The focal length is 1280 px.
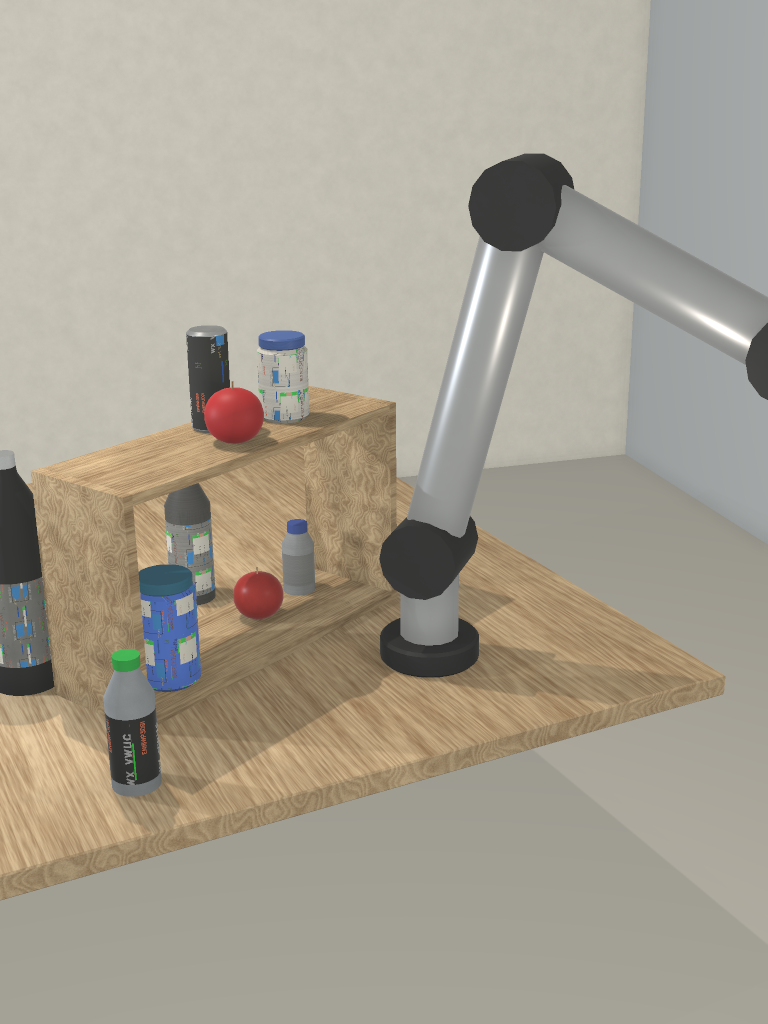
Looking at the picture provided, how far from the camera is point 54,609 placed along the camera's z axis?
159.6cm

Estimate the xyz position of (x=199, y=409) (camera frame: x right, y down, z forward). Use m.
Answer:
(-0.241, -0.134, 1.678)

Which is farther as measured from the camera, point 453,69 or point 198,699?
point 453,69

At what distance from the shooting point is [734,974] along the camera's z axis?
2449mm

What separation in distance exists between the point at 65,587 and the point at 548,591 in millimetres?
739

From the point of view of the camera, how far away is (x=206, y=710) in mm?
1604

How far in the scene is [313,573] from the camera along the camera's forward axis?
1.906 meters

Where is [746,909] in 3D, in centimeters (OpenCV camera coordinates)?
(74.2, 81.4, 263.2)

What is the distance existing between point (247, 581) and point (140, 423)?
3.221 meters

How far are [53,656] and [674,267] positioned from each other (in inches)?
35.17

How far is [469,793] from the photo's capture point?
3.049m

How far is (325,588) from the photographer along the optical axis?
192.6 cm

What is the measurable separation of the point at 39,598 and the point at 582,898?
1.519m

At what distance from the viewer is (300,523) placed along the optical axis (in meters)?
1.884

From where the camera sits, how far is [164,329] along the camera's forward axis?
4.812 meters

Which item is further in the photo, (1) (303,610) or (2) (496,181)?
(1) (303,610)

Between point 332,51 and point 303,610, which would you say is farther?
point 332,51
